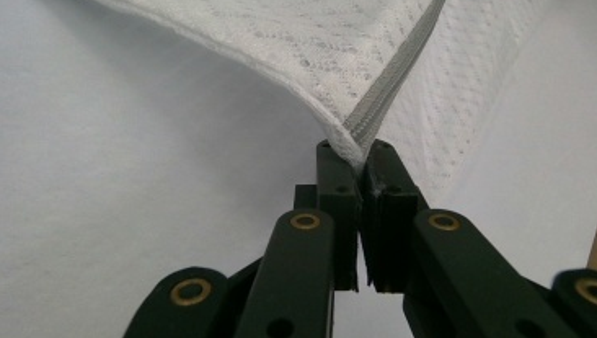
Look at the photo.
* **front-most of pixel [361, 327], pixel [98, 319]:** Pixel [98, 319]
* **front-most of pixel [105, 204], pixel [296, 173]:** Pixel [105, 204]
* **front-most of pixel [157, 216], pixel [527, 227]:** Pixel [157, 216]
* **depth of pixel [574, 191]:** 183 millimetres
